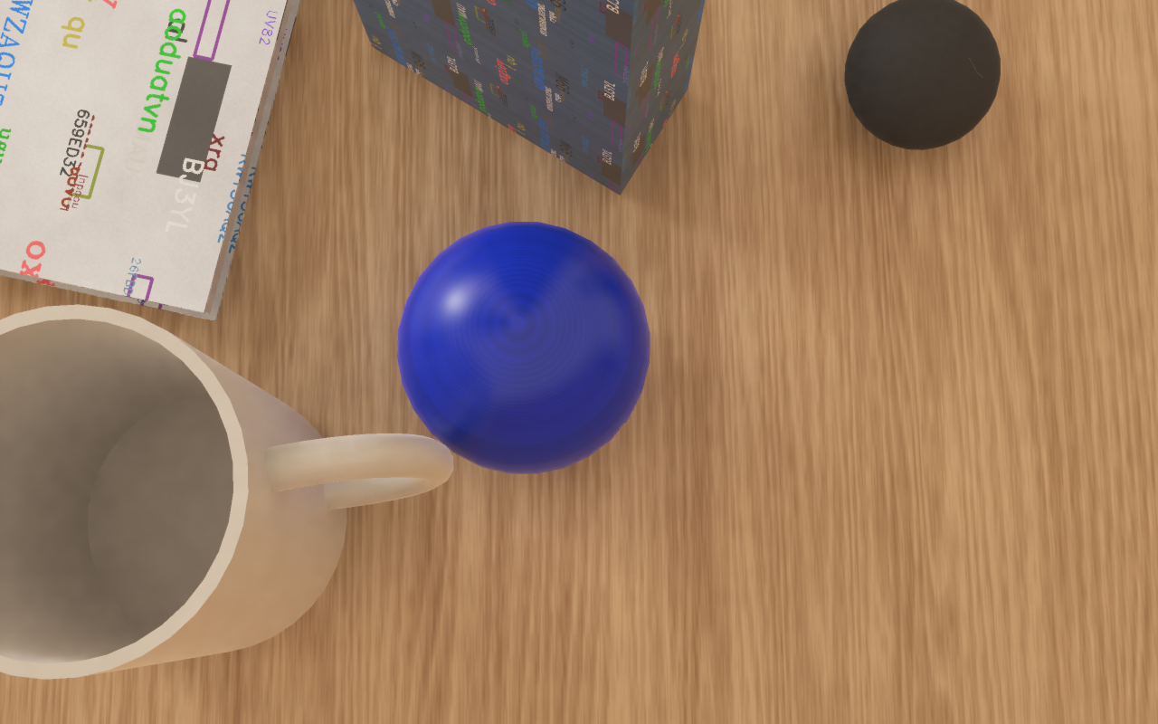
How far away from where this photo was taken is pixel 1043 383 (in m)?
0.39

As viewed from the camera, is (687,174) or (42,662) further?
(687,174)

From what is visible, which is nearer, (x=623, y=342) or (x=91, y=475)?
(x=623, y=342)

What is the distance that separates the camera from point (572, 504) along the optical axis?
389mm

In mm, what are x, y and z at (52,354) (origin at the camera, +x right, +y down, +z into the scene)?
(-118, -2, 307)

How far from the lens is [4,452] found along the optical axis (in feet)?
1.07

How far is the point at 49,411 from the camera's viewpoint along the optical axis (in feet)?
1.10

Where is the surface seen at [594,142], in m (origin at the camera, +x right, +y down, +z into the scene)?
(0.004, -0.059, 0.370)

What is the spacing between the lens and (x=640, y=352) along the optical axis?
1.145 feet

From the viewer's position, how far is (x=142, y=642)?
0.891 ft

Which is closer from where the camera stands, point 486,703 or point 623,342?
point 623,342

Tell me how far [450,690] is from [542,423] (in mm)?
92

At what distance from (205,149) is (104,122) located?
0.03 meters

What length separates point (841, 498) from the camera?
0.39 m

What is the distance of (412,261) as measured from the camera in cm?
40.1

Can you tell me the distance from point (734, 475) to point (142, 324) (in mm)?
177

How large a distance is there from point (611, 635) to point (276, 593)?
0.10 metres
